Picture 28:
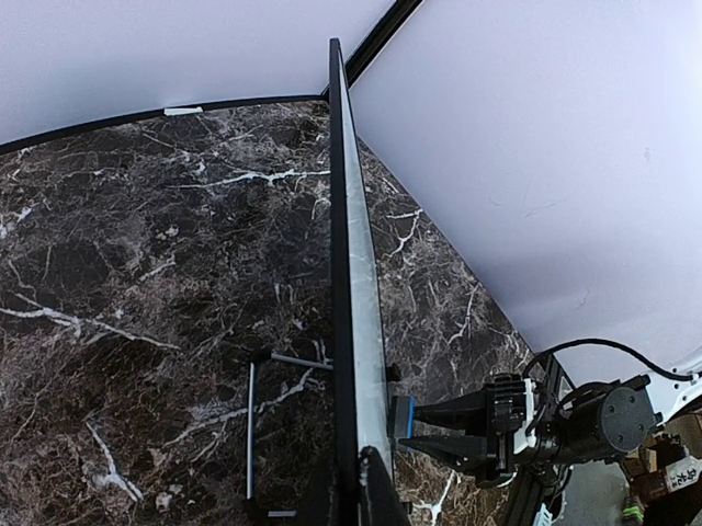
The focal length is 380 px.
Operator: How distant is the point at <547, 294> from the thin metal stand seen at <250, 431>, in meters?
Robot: About 0.632 m, straight-line.
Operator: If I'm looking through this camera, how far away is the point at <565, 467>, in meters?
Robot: Its depth is about 0.509 m.
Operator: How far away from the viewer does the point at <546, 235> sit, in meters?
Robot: The depth is 0.643 m.
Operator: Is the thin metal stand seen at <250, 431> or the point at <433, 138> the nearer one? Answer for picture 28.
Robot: Should be the thin metal stand seen at <250, 431>.
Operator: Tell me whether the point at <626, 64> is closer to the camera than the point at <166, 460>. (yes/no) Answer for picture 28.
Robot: no
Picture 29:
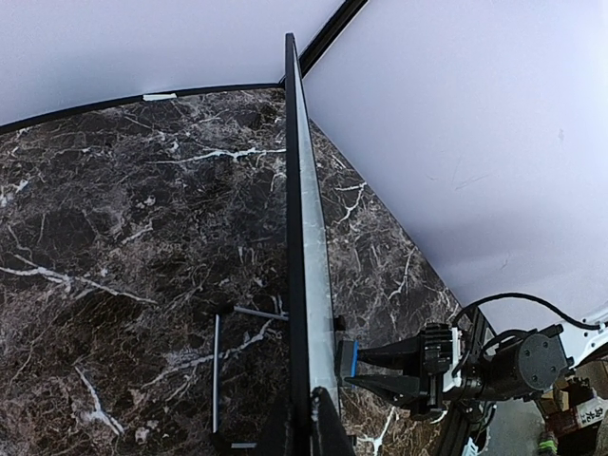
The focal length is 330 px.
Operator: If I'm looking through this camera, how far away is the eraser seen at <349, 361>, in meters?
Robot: Close to 0.306 m.
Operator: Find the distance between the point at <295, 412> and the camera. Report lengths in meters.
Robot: The camera is 0.079 m from the point at <295, 412>.
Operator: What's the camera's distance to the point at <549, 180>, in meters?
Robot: Approximately 0.524 m.
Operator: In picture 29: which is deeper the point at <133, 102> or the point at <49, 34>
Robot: The point at <133, 102> is further away.
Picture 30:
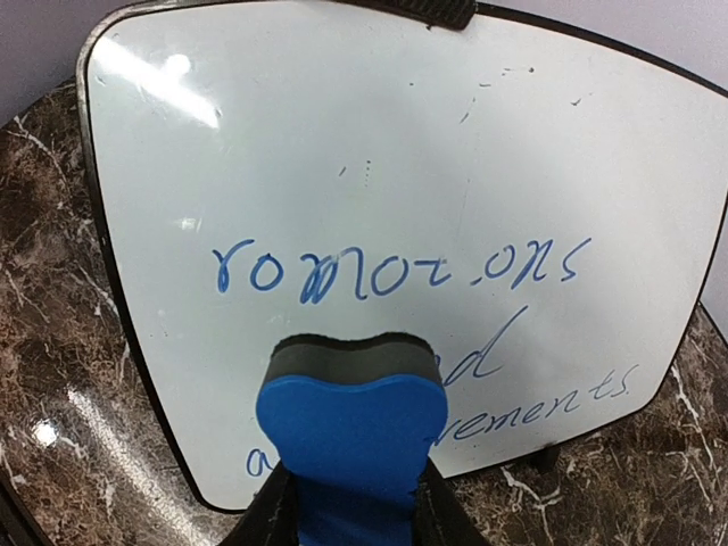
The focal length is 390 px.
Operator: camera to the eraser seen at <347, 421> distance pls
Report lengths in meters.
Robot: 0.075 m from the camera.
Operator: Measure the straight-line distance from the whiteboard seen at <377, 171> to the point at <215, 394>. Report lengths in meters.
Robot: About 0.131 m apart.
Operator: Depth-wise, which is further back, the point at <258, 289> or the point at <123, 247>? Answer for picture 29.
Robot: The point at <258, 289>, by depth.
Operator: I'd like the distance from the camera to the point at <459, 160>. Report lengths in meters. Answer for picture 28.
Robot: It's 0.691 m away.
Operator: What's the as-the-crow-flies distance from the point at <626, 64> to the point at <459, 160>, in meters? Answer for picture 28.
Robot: Approximately 0.378 m.
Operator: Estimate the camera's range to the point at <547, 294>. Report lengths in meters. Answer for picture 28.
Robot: Its depth is about 0.681 m.
